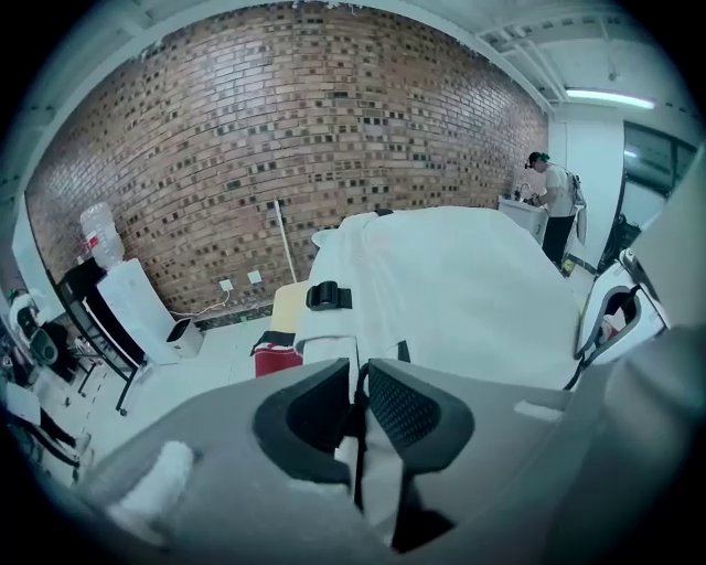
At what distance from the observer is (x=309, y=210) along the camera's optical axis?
41.74 inches

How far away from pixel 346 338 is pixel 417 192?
4.620 feet

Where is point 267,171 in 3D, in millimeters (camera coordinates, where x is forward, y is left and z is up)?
(849, 547, 659)

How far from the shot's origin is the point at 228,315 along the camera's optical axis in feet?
3.966

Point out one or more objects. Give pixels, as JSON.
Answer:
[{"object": "person", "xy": [558, 204]}]

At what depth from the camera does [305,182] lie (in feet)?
3.145

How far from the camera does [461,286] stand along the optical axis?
0.156m

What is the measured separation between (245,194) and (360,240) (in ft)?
3.508

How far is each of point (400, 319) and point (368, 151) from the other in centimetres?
121.7

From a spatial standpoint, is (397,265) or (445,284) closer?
(445,284)

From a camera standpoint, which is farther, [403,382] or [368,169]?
[368,169]

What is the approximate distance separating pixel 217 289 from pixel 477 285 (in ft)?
5.076

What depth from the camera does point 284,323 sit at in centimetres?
29.5

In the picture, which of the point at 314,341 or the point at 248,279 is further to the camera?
the point at 248,279

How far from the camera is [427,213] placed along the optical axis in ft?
0.766

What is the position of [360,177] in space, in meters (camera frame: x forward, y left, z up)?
(1.046, -0.025, 0.702)

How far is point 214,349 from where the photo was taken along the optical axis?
1.072 meters

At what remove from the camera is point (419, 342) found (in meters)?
0.138
